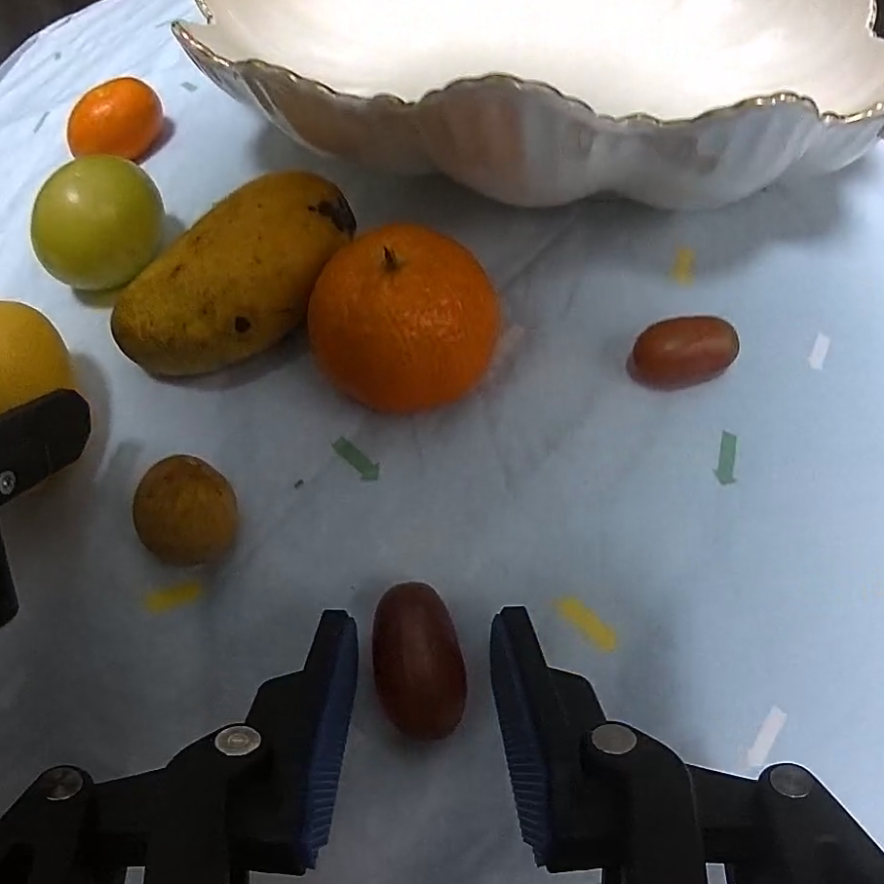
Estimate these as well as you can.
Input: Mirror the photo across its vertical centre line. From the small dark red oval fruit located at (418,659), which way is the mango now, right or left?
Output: Right
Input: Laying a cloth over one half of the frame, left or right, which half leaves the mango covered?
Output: Left
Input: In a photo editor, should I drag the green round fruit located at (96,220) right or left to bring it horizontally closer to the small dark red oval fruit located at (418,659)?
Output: Right
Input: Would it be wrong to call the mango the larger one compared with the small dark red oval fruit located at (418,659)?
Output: No
